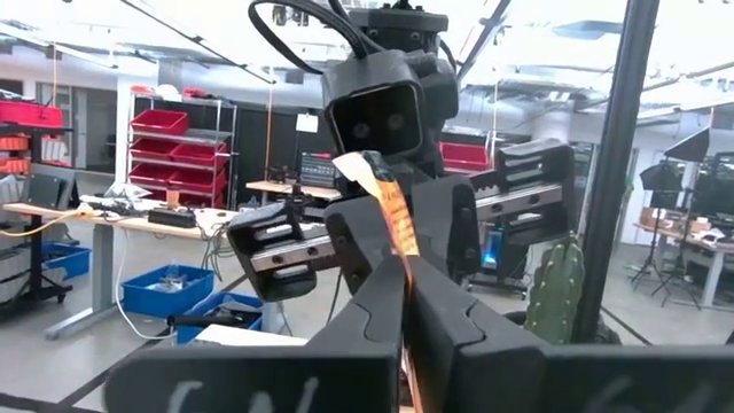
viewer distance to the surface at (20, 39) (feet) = 15
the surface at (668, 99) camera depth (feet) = 14
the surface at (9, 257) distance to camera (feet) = 7
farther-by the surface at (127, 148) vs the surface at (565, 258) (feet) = 14
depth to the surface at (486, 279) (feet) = 14
